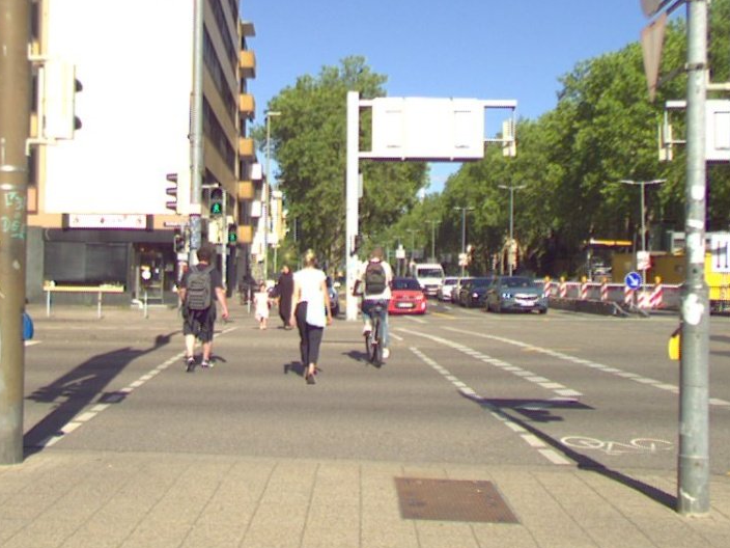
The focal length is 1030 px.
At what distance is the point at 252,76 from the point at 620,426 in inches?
2440

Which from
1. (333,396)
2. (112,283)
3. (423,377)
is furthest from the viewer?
(112,283)

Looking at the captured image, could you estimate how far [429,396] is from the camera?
11821mm

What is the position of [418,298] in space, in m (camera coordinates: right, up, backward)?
(1.92, -0.90, -40.34)

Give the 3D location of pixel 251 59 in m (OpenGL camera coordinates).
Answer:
(-7.59, 13.64, -67.29)

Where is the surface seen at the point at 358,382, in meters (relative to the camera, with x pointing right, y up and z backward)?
(-0.13, -1.33, -13.23)

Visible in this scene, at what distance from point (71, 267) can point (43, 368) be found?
25.8m

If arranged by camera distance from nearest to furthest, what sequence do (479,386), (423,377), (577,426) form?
(577,426)
(479,386)
(423,377)

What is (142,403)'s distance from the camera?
10.7 meters

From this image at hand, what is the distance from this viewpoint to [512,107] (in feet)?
112

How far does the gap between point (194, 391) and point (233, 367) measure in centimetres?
307

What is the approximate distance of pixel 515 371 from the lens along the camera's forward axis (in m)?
14.9

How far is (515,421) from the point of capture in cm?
999

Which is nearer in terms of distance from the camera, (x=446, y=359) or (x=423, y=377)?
(x=423, y=377)

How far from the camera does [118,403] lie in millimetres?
10612

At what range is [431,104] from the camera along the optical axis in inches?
1338

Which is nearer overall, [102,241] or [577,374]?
[577,374]

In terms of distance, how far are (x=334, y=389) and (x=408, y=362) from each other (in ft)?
12.7

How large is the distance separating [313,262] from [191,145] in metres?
7.59

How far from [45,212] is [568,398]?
30922 mm

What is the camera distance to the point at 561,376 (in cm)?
1440

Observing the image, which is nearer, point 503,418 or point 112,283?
point 503,418

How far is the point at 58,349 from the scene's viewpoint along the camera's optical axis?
17850 mm
